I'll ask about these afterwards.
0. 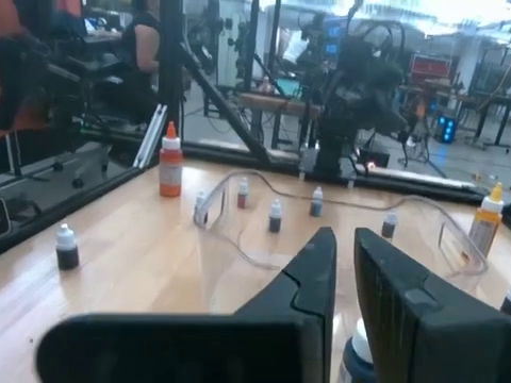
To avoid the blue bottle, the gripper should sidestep left.
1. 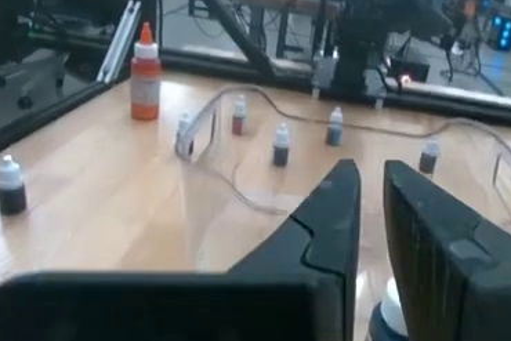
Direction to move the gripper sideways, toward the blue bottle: right.
